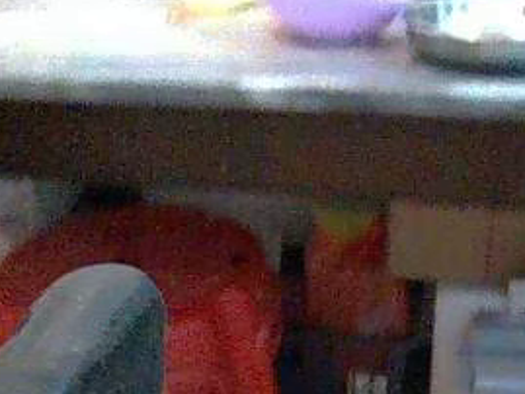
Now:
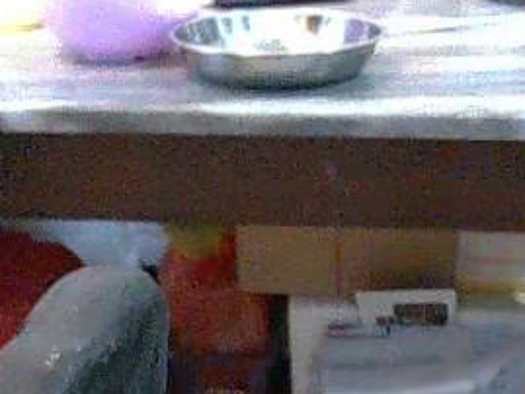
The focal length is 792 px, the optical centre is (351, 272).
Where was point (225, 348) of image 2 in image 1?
[367, 330]
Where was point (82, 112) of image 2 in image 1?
[327, 91]
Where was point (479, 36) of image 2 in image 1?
out of view
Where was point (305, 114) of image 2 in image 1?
out of view
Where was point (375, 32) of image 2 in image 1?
out of view
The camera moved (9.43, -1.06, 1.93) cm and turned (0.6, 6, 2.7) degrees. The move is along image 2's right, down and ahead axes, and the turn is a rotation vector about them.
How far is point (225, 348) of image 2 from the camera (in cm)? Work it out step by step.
In image 1: (367, 330)
Lens distortion: small
With the camera's turn undone = (367, 330) rotated by (-0.6, -6, -2.7) degrees = (287, 340)
Disparity in x = 287 - 225 = 62 px
Pixels from centre = 287 - 351 = -64 px
Depth = (focal length * move right - pixels from centre * move ahead) / disparity = (792 * 9.43 - (-64) * 1.93) / 62 = (7468.56 - (-123.52)) / 62 = 7592.08 / 62 = 122.5 cm
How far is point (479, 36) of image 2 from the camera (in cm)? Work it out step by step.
In image 1: out of view, so can't triangulate
Estimated depth ≈ 71.4 cm
